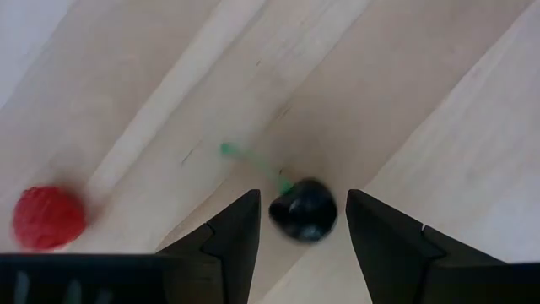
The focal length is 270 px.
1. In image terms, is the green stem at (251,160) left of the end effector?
yes
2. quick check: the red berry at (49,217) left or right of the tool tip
Confirmed: left.
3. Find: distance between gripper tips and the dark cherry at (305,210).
Something like 1 cm.
